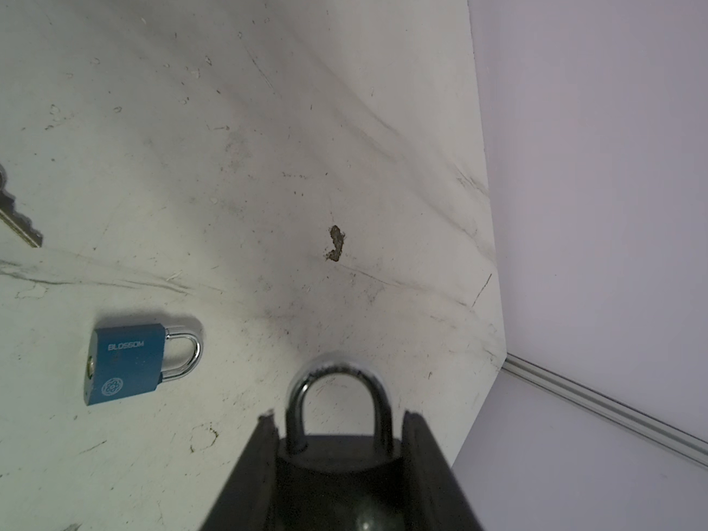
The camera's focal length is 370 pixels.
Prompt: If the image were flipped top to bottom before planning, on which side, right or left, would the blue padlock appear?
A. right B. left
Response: B.

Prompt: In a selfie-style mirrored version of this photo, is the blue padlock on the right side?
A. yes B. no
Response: A.

